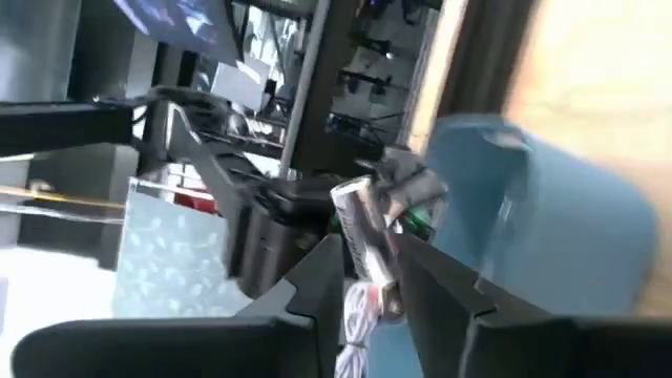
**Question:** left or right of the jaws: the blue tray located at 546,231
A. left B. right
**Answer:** B

